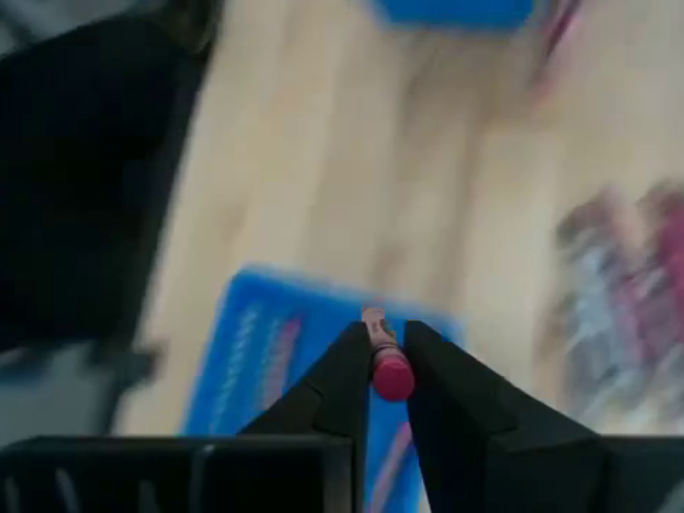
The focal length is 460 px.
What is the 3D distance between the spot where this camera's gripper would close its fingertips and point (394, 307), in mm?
149

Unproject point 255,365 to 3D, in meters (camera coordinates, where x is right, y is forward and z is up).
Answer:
(-0.050, 0.266, -0.063)

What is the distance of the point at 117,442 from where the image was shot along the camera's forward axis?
3.6cm

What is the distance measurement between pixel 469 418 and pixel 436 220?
20.4 centimetres

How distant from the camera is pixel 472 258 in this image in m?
0.249

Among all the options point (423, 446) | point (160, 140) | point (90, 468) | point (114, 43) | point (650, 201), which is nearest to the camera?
point (90, 468)

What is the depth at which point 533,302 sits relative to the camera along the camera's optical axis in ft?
0.769

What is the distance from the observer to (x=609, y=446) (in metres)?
0.035

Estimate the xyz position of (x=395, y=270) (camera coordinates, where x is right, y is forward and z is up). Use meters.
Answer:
(0.030, 0.261, -0.008)

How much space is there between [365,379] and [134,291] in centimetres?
27.9

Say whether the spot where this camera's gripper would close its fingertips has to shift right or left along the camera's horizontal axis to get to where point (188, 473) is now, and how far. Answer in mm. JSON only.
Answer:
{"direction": "left", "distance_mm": 24}

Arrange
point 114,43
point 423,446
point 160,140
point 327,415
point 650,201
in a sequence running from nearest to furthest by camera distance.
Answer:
point 327,415 → point 423,446 → point 650,201 → point 160,140 → point 114,43

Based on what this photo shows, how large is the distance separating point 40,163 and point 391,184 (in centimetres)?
28.5

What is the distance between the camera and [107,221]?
33.5 centimetres

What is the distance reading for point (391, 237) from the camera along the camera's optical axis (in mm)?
266

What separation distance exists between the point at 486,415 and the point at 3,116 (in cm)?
47.4

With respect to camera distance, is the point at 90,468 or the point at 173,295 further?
the point at 173,295

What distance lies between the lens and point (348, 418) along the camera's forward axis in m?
0.063

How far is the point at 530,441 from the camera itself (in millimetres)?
55

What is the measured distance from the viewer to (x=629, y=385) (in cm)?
20.8

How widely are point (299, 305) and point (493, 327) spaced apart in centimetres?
10.9

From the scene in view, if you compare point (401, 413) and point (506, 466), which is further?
point (401, 413)

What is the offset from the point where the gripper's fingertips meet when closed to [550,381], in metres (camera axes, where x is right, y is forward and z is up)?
(0.090, 0.115, -0.042)

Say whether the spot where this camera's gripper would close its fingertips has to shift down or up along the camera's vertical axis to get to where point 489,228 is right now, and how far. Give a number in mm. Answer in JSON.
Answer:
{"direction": "up", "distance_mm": 34}

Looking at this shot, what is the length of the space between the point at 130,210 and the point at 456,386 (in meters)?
0.313

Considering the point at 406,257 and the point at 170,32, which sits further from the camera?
the point at 170,32

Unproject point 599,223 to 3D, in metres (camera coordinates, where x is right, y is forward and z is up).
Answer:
(0.130, 0.230, 0.017)
